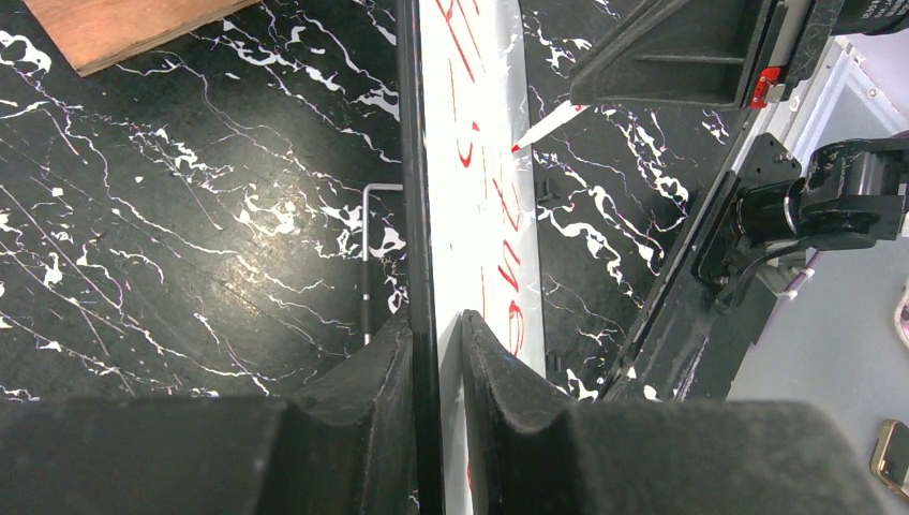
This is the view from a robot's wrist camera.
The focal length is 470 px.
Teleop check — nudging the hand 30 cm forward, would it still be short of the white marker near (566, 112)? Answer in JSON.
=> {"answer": false}
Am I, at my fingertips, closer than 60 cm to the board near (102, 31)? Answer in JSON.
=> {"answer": true}
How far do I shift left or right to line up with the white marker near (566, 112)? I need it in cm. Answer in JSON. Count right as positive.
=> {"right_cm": 7.1}
